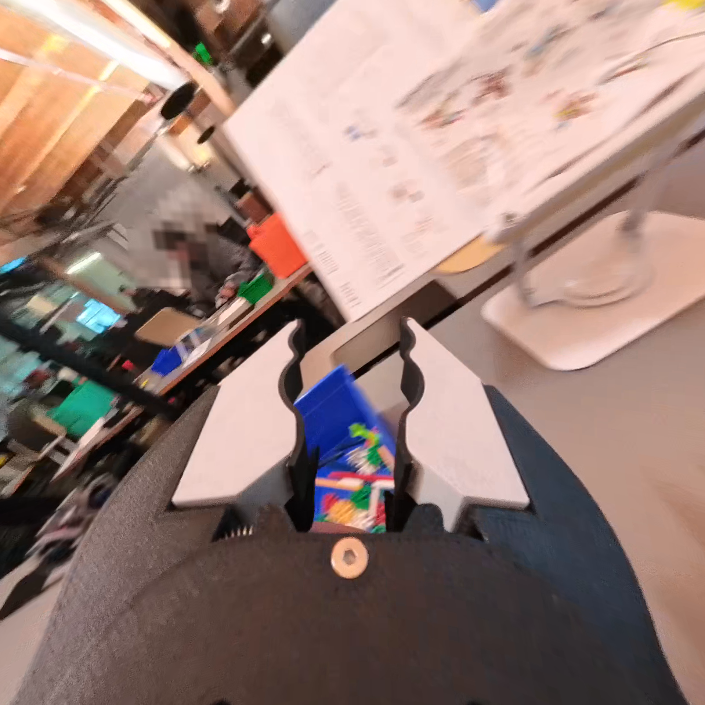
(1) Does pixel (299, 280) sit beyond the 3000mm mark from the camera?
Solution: No
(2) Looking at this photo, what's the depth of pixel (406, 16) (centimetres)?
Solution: 28cm
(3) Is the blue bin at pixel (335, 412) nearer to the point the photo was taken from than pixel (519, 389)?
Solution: No
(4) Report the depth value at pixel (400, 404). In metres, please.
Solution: 0.42m
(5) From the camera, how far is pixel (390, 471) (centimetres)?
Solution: 36cm
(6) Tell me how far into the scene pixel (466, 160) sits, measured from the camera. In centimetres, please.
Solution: 26cm
